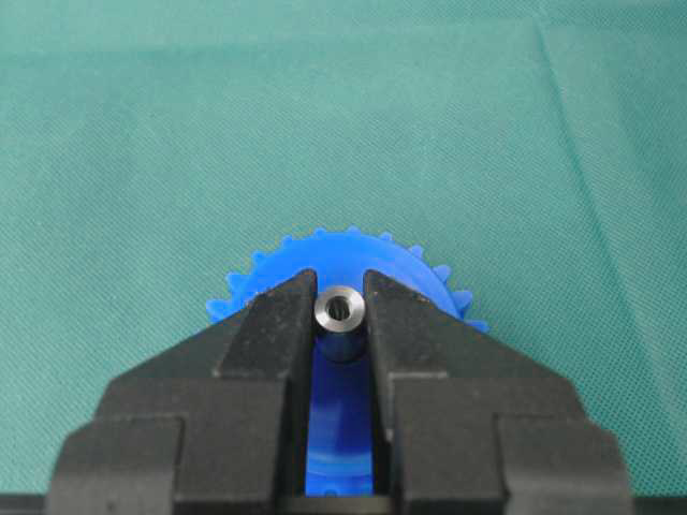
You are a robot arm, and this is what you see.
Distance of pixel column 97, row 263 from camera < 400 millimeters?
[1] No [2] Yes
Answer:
[2]
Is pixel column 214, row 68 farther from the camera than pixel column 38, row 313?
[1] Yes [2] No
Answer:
[1]
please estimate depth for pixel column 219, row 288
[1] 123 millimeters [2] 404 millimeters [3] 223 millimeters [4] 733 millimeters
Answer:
[3]
